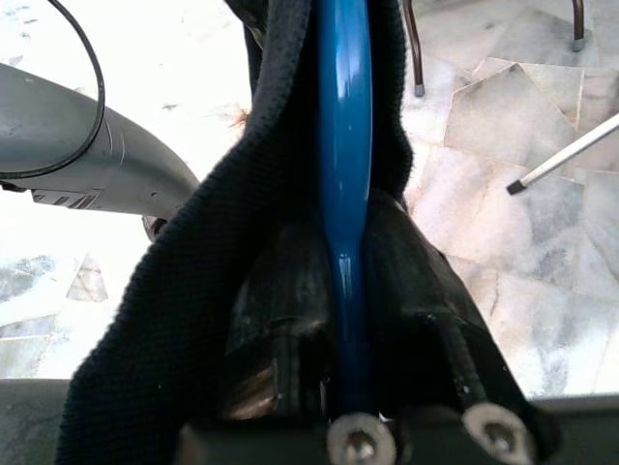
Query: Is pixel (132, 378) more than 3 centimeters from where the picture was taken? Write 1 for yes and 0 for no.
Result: 1
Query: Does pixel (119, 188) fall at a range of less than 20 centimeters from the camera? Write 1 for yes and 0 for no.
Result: 0
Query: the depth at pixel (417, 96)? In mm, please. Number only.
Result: 1048
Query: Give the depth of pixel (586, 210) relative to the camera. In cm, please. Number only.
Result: 90.0
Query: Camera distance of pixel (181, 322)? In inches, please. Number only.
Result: 2.7
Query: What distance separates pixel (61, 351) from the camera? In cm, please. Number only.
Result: 86.8
